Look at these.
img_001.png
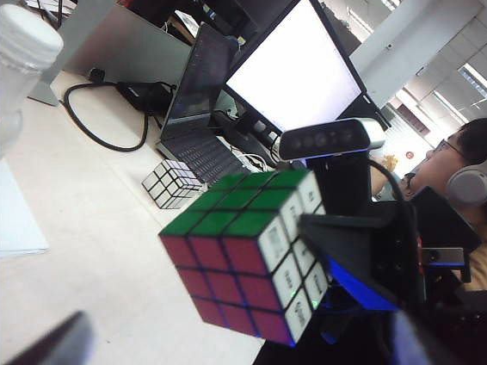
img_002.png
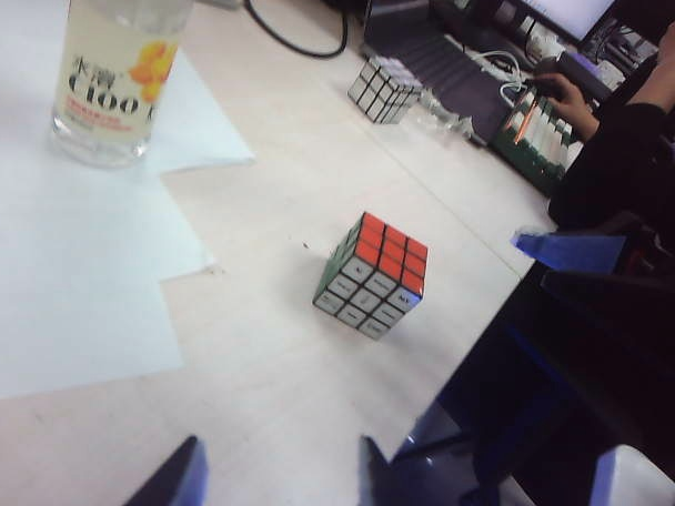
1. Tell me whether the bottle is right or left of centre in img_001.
left
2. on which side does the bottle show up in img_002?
left
